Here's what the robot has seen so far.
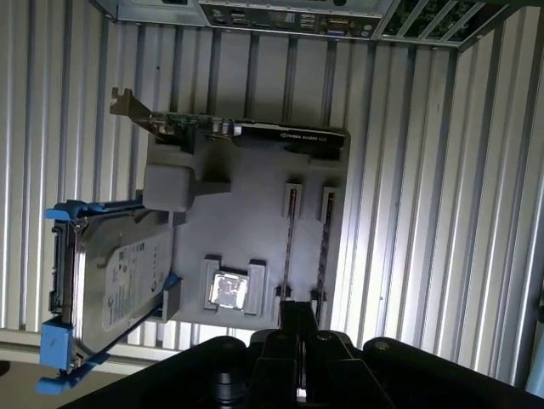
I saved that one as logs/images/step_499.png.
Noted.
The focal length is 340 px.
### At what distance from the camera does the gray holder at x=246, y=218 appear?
Approx. 343 mm

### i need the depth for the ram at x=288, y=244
Approx. 338 mm

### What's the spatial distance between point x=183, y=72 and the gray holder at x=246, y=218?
Approx. 162 mm

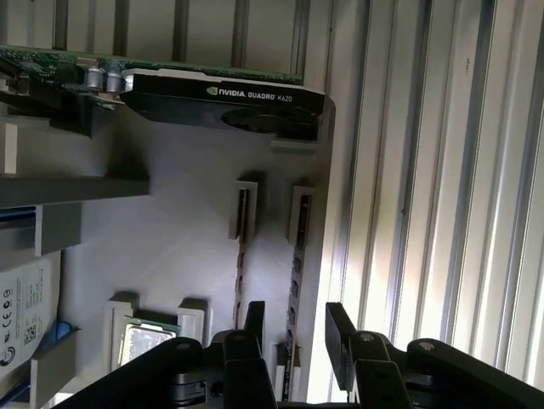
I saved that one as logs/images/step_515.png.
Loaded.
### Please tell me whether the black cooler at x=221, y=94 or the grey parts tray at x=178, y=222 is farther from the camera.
The grey parts tray

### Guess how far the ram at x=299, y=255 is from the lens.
Approx. 214 mm

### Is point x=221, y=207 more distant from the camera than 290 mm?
No

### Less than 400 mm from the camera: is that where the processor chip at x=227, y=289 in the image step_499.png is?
Yes

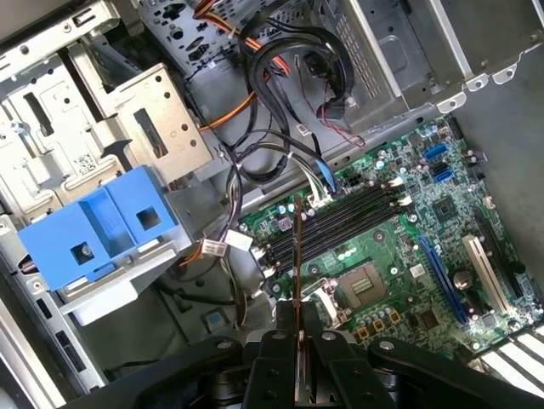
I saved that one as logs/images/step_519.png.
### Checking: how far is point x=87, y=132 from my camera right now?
Approx. 190 mm

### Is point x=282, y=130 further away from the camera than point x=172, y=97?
Yes

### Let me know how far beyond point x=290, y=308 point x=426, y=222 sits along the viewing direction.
Approx. 194 mm

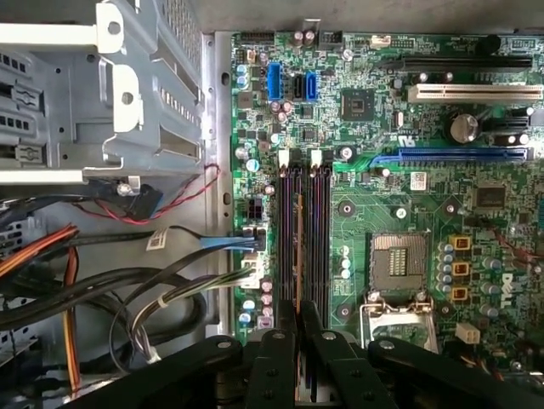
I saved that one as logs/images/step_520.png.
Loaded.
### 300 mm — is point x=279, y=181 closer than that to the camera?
Yes

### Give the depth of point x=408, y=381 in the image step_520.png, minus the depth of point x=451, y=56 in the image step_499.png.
-228 mm

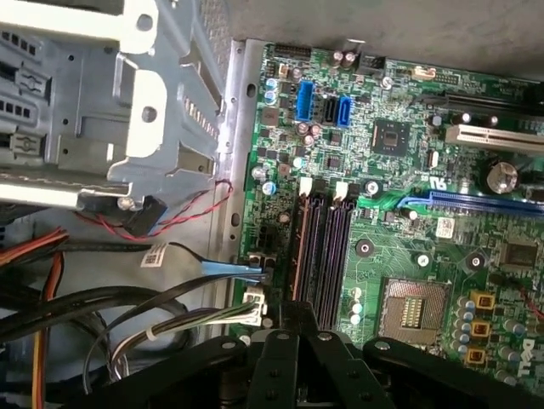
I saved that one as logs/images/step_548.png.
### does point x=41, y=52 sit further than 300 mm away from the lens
No

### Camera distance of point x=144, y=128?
Approx. 67 mm

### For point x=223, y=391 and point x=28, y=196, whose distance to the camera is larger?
Point x=223, y=391

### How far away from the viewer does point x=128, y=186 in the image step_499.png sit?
Approx. 354 mm

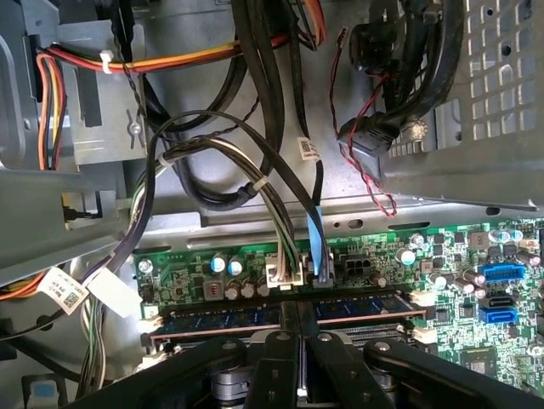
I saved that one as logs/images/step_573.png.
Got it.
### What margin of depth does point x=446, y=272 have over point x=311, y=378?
Approx. 86 mm

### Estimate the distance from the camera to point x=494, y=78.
Approx. 93 mm

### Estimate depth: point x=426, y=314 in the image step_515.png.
Approx. 230 mm

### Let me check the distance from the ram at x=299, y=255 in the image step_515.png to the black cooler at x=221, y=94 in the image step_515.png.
Approx. 114 mm

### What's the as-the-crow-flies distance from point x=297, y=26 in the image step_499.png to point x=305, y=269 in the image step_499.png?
Approx. 231 mm

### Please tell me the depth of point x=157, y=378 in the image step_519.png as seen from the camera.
Approx. 86 mm

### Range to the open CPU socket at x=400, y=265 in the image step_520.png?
Approx. 242 mm

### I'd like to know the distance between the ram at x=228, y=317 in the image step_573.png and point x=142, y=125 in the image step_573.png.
Approx. 104 mm

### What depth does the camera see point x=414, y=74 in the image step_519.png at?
Approx. 340 mm

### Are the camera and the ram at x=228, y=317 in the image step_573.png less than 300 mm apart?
Yes

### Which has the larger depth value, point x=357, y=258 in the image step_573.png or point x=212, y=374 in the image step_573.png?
Point x=357, y=258 in the image step_573.png

